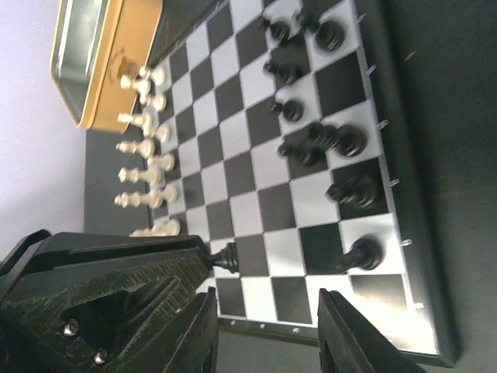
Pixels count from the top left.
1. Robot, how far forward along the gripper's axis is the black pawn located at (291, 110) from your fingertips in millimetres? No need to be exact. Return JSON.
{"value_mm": 134}
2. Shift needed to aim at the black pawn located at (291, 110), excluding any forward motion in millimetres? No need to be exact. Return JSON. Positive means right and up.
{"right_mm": 16, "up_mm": 33}
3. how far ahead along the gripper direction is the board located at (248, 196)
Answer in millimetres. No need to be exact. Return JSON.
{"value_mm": 147}
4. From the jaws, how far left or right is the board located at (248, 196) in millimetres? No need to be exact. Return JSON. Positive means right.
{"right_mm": -13}
